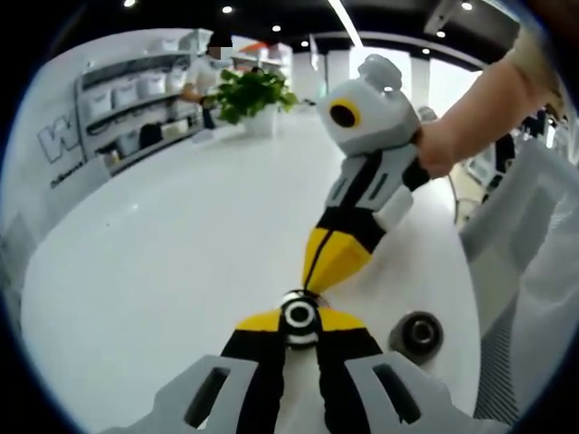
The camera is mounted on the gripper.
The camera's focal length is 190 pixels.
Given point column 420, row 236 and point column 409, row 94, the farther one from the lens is point column 409, row 94.
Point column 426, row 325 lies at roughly 10.1 centimeters from the camera.
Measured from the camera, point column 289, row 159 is 43.1 centimeters away.
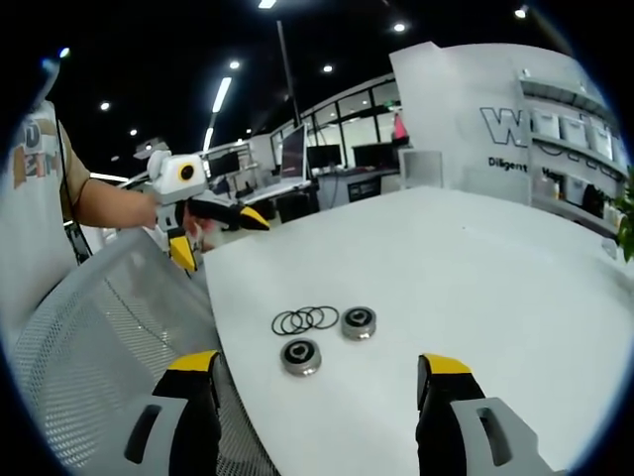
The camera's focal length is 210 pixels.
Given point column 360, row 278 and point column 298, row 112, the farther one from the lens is point column 298, row 112.
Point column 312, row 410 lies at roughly 15.1 centimeters from the camera.
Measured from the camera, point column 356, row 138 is 303.8 centimeters away.
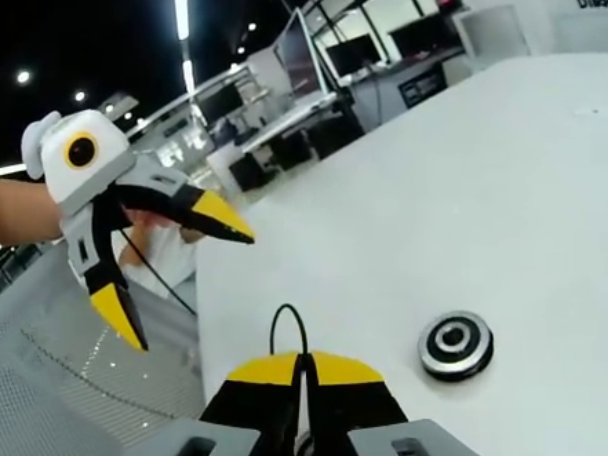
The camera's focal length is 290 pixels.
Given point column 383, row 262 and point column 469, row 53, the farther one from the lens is point column 469, row 53.
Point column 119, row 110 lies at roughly 334.2 centimeters from the camera.
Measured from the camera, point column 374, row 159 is 47.7 centimeters away.
